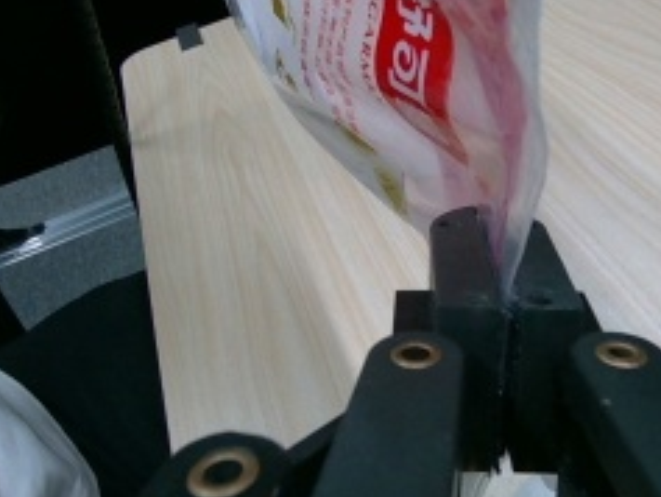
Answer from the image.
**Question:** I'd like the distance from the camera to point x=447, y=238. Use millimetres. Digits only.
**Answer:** 101

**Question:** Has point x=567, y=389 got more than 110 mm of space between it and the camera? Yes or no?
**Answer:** No

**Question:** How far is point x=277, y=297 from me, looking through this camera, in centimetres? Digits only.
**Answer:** 33.9

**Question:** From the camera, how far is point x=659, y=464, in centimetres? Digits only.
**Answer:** 5.2

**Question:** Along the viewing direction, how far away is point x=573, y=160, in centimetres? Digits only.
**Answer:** 33.9

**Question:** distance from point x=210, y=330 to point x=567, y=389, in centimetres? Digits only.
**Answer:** 28.2

